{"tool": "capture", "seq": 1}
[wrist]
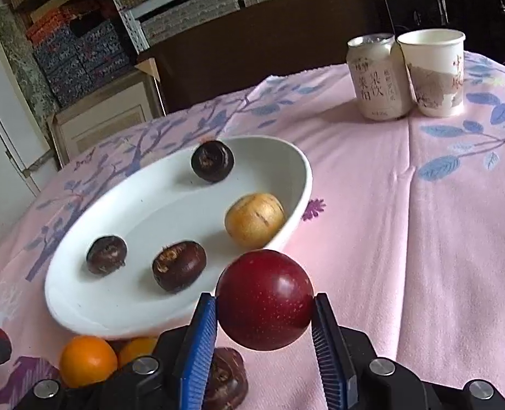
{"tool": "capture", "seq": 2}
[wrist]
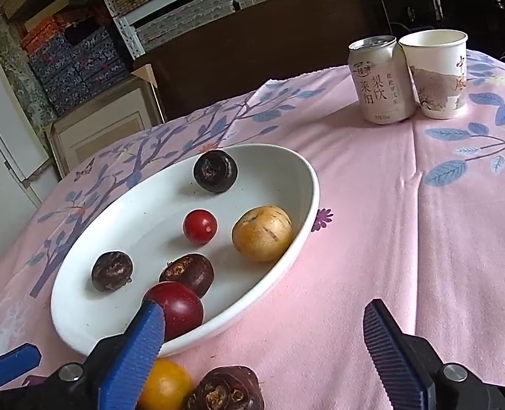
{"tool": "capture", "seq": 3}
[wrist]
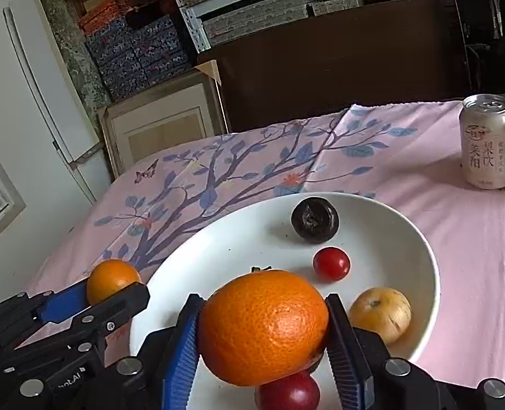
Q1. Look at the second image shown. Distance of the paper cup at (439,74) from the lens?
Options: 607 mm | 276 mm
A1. 276 mm

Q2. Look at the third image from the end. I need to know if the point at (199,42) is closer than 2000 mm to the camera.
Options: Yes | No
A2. Yes

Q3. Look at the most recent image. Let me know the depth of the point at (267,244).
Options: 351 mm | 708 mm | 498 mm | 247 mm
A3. 351 mm

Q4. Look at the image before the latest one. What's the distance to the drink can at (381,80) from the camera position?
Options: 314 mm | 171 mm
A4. 314 mm

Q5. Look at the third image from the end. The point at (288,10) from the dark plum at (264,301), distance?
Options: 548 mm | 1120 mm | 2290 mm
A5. 1120 mm

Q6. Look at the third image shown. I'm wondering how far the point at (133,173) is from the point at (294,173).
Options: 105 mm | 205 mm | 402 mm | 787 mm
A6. 402 mm

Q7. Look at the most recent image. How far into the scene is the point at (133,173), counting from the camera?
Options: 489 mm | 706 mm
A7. 706 mm

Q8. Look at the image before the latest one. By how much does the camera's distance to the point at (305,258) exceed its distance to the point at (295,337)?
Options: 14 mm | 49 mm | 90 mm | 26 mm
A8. 49 mm

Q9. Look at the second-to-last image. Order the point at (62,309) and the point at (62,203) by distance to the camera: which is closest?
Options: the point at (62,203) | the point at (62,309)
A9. the point at (62,309)

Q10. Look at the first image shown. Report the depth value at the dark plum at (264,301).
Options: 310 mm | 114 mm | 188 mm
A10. 114 mm

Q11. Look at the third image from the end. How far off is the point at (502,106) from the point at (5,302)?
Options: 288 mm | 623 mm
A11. 623 mm

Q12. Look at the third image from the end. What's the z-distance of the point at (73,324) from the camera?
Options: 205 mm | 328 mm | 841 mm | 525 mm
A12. 205 mm

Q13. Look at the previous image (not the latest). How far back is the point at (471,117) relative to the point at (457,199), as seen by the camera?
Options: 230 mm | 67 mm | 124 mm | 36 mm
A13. 67 mm

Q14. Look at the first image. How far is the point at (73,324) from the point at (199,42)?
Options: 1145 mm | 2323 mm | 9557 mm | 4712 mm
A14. 1145 mm

